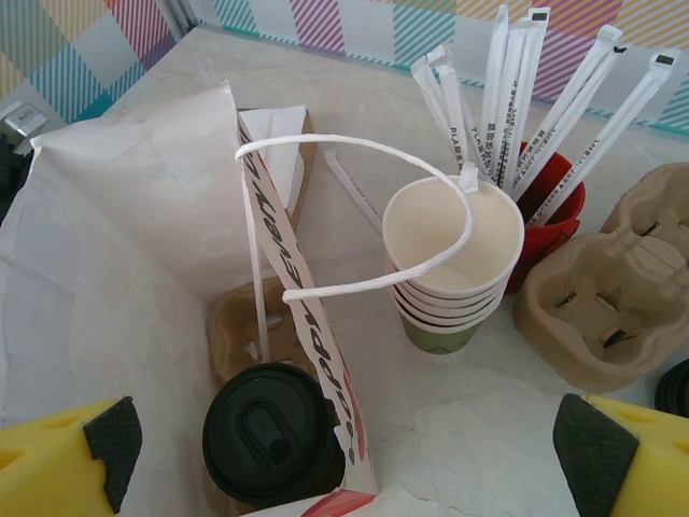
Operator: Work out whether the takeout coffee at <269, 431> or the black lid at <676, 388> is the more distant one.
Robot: The black lid
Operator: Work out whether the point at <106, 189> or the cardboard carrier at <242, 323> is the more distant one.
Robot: The cardboard carrier at <242, 323>
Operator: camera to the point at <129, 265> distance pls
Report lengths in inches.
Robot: 11.7 in
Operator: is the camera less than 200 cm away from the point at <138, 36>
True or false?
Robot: True
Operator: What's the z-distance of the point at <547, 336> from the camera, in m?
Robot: 0.315 m
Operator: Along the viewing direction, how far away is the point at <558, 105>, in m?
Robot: 0.332 m
